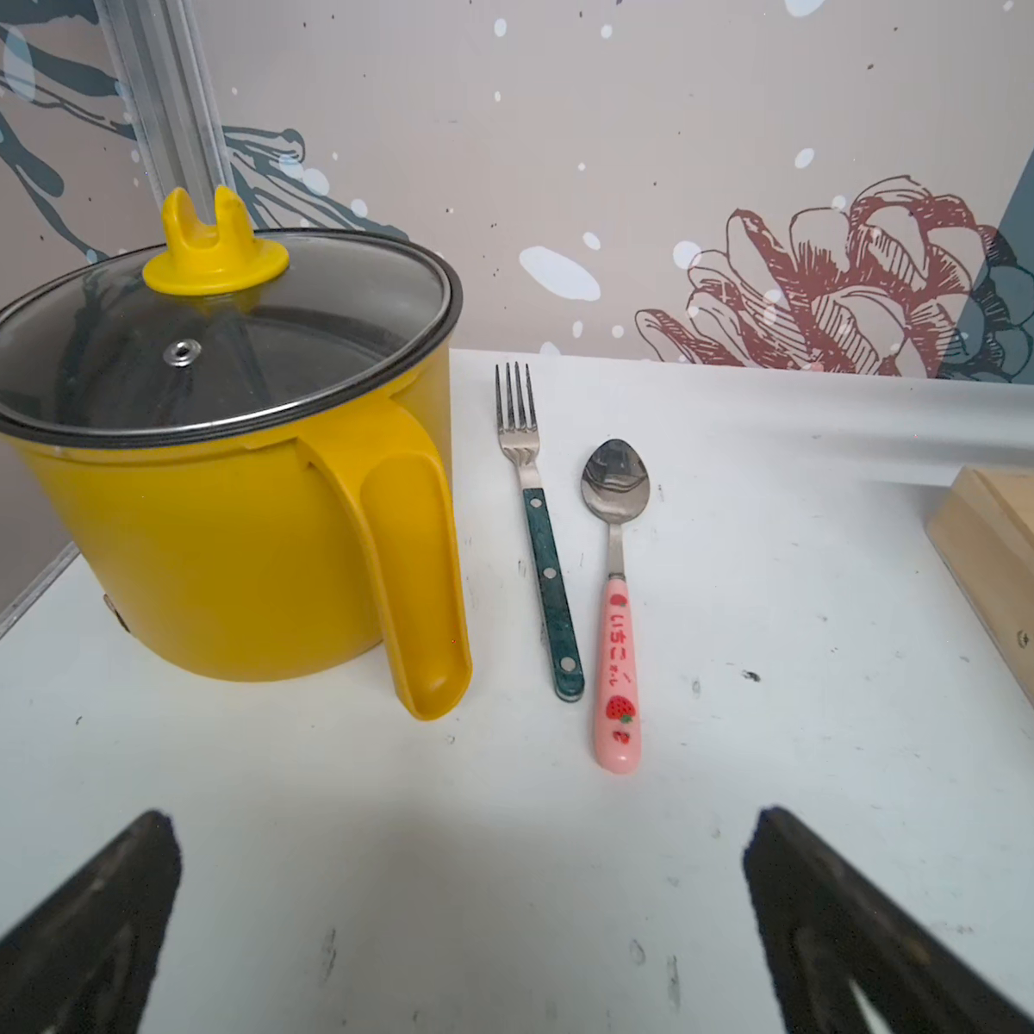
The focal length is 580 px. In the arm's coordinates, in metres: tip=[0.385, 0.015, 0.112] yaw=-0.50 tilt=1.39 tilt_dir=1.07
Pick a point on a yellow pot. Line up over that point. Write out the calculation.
Yellow pot: at (264, 532)
Going straight down, the gripper lands at: (467, 1024)
Offset right in the image ~ -0.058 m
Offset up in the image ~ 0.088 m
Image right, in the arm's axes = (cos(yaw), sin(yaw)) = (cos(-0.50), sin(-0.50)) = (0.878, -0.479)
Image up, in the arm's axes = (-sin(yaw), cos(yaw)) = (0.479, 0.878)
Move = offset right * image right + offset up * image up = -0.058 * (0.878, -0.479) + 0.088 * (0.479, 0.878) = (-0.009, 0.105) m
Goal = tip + move = (0.385, 0.015) + (-0.009, 0.105) = (0.376, 0.120) m
Distance to move = sqrt((-0.009)**2 + 0.105**2) = 0.105 m
Lined up to begin with (within 0.02 m)? 0.105 >= 0.02, so no
